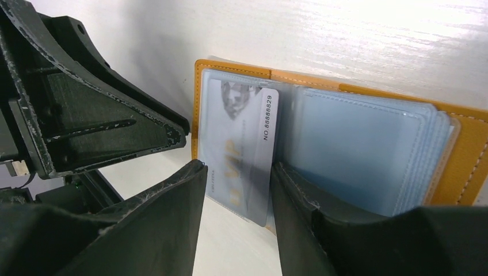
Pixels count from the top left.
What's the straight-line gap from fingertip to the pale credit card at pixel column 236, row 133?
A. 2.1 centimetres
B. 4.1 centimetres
A
